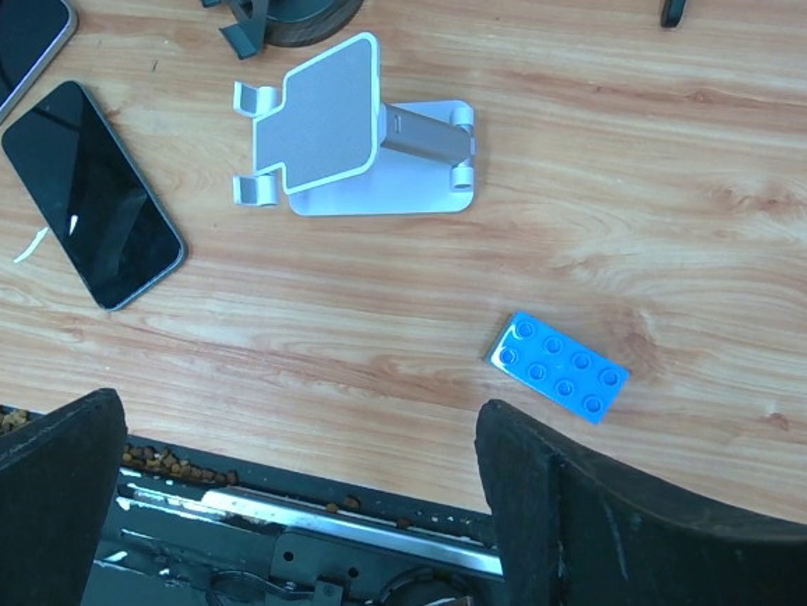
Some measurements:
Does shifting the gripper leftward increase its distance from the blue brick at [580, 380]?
Yes.
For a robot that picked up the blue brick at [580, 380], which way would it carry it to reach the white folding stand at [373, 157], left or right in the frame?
left
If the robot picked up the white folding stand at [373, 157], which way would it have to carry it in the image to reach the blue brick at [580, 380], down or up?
down
